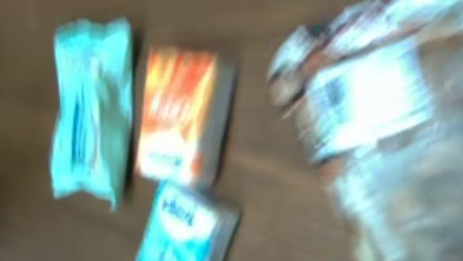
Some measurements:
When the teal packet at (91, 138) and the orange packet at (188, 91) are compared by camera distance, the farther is the teal packet.
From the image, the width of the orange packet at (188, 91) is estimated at 5.3 centimetres.
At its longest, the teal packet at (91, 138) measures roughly 11.9 centimetres.
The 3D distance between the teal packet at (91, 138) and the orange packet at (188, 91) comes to 9.8 centimetres.
